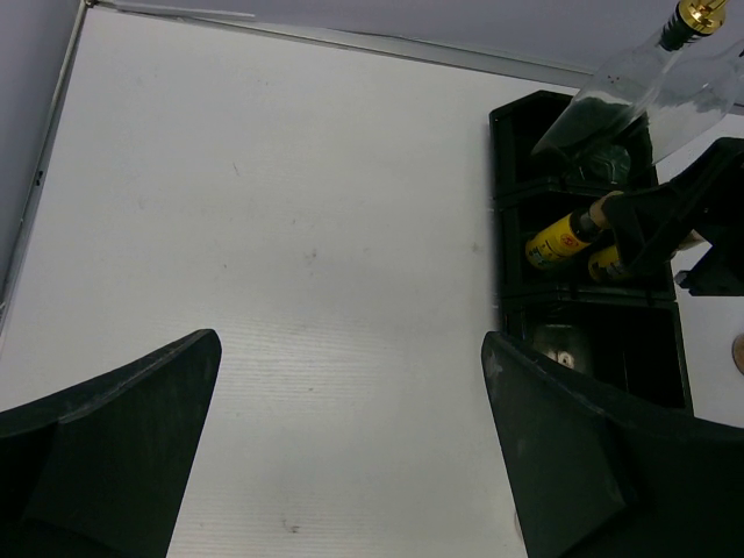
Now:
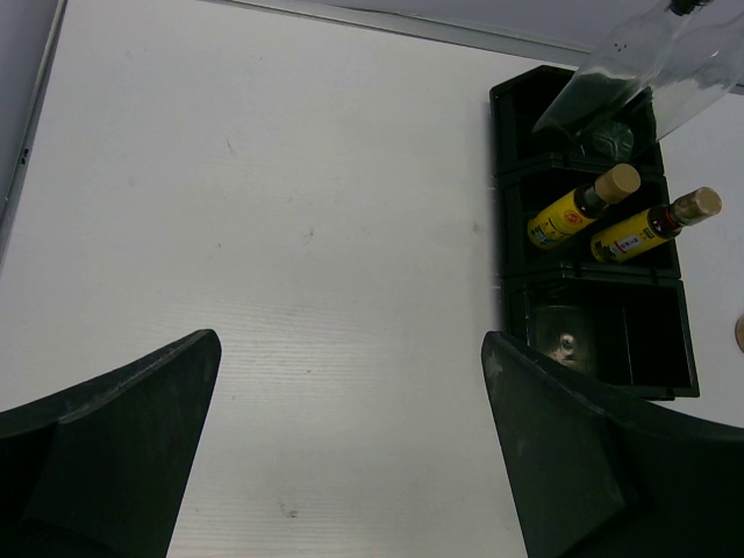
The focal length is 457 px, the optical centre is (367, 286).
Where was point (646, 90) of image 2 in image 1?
[643, 115]
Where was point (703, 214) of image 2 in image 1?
[697, 239]
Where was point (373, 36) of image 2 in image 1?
[376, 60]
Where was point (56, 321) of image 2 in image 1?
[67, 339]
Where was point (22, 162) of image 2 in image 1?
[37, 183]
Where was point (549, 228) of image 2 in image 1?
[546, 250]
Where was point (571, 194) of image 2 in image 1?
[567, 218]
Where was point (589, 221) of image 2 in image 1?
[585, 245]
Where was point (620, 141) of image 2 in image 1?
[617, 163]
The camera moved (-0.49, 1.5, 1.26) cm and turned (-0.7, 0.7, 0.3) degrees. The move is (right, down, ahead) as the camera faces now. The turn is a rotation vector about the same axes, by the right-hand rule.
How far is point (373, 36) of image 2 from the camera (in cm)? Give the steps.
In image 1: (376, 60)
Lens distortion: small
Corrected for the turn = (376, 60) rotated by (0.7, -0.7, -0.3) degrees = (369, 53)
Parallax in y = 53 - 36 = 17 px
Pixels from centre = 53 - 286 = -233 px
Depth = (focal length × move down - pixels from centre × move ahead) / parallax = (457 × 1.5 - (-233) × 1.26) / 17 = (685.5 - (-293.58)) / 17 = 979.08 / 17 = 57.6 cm
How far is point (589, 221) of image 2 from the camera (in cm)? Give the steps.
In image 1: (585, 245)
Lens distortion: small
Corrected for the turn = (585, 245) rotated by (0.7, -0.7, -0.3) degrees = (578, 238)
Parallax in y = 238 - 221 = 17 px
Pixels from centre = 238 - 286 = -48 px
Depth = (focal length × move down - pixels from centre × move ahead) / parallax = (457 × 1.5 - (-48) × 1.26) / 17 = (685.5 - (-60.48)) / 17 = 745.98 / 17 = 43.9 cm
